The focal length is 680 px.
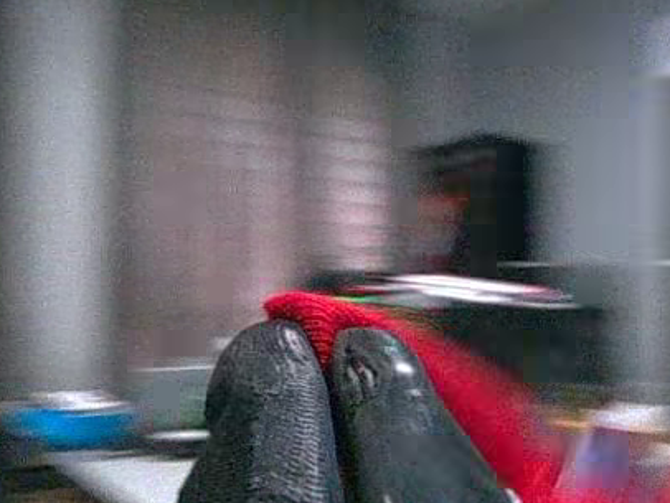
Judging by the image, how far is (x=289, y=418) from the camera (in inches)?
2.60

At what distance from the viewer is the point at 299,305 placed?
0.095 metres

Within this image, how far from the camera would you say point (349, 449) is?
2.70 inches

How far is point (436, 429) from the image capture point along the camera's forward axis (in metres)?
0.068

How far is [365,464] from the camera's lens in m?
0.065

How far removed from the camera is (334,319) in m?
0.092

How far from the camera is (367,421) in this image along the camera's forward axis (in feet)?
0.231

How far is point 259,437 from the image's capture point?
6.4 centimetres

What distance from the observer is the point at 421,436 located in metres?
0.067
